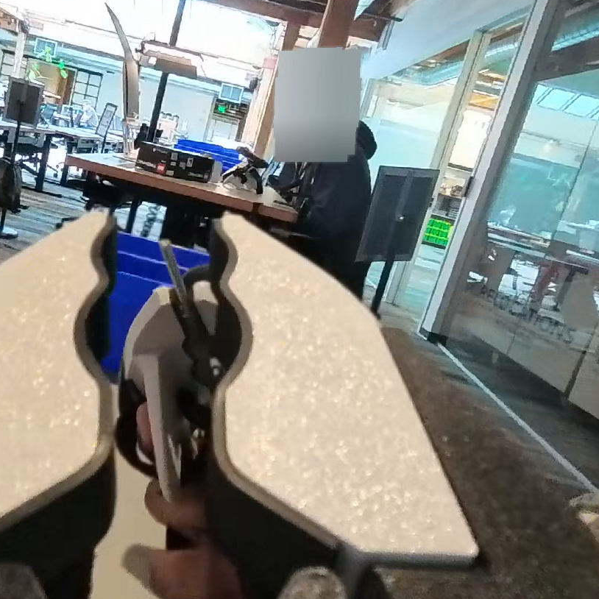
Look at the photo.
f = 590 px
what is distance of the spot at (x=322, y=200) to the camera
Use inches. I'd say 75.9 in.
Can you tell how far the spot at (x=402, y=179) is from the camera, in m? Roughly 1.910 m from the viewpoint.
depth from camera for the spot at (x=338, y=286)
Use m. 0.107 m from the camera.
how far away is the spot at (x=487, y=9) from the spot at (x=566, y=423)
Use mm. approx 3255 mm
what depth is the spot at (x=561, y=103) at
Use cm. The spot at (x=561, y=103) sits about 401.3 cm away.
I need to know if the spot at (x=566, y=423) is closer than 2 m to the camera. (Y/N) N.
